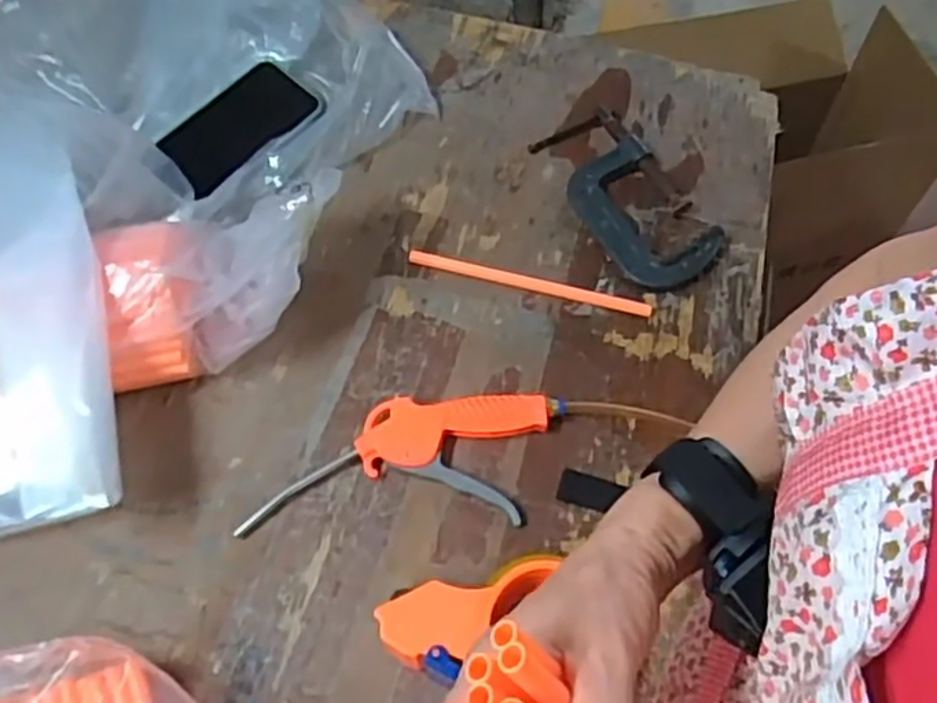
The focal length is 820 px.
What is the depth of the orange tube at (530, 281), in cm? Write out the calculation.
Edges: (407, 256), (653, 311)
True size ≈ 21.3 cm
Apparent size = √((653 - 407)² + (311 - 256)²) = 252 px
Depth = focal length × true size / apparent size = 820 × 21.3 / 252 = 69.3 cm
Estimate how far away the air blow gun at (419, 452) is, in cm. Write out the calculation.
Edges: (234, 529), (524, 518)
True size ≈ 21.3 cm
Apparent size = √((524 - 234)² + (529 - 518)²) = 290 px
Depth = focal length × true size / apparent size = 820 × 21.3 / 290 = 60.2 cm
